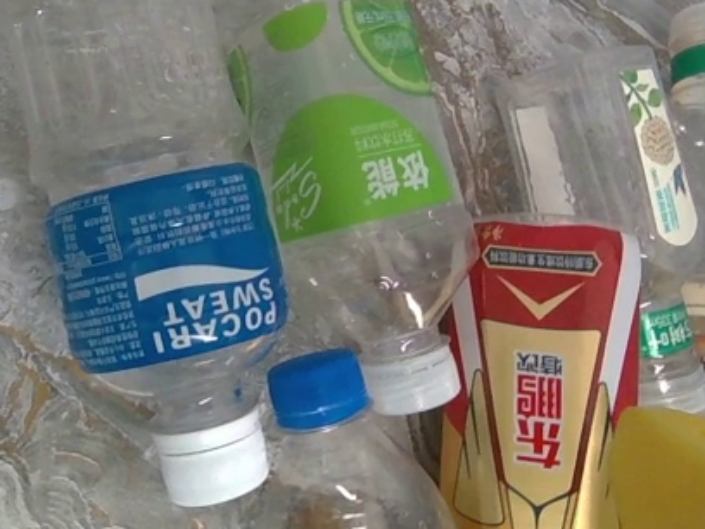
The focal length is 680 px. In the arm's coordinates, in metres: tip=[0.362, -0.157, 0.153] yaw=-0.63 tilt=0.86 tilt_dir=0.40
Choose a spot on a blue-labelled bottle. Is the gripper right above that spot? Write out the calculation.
Blue-labelled bottle: at (165, 268)
Spot straight below the gripper: (51, 405)
Gap right in the picture ≈ 0.010 m
Gap up in the picture ≈ 0.035 m
Picture right, in the arm's axes = (cos(yaw), sin(yaw)) = (cos(-0.63), sin(-0.63)) = (0.808, -0.589)
Picture up, in the arm's axes = (-sin(yaw), cos(yaw)) = (0.589, 0.808)
Move = gap right * picture right + gap up * picture up = 0.010 * (0.808, -0.589) + 0.035 * (0.589, 0.808) = (0.029, 0.022) m
New position = tip + move = (0.362, -0.157) + (0.029, 0.022) = (0.391, -0.135) m
Length of the move = sqrt(0.029^2 + 0.022^2) = 0.036 m
Lined up (within 0.02 m)? 0.036 >= 0.02, so no
